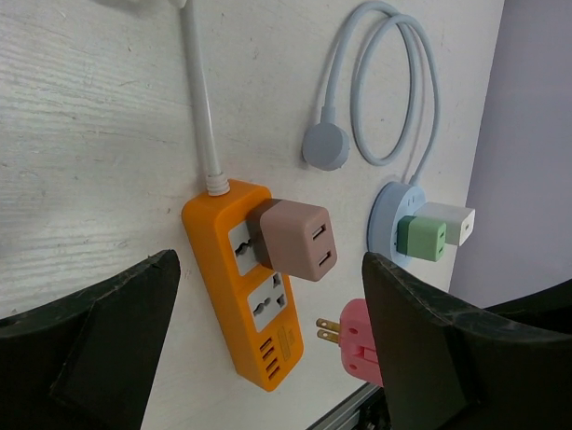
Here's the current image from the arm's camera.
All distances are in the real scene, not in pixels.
Tell me how far it is between the point at [144, 361] and the point at [44, 284]. Roughly is fine.
Answer: Somewhere around 9 cm.
I'm trying to tell which is farther from the camera, the point at [345, 395] or the point at [408, 357].
Answer: Farther: the point at [345, 395]
Is distance camera to the point at [386, 36] smaller than 80 cm?
Answer: yes
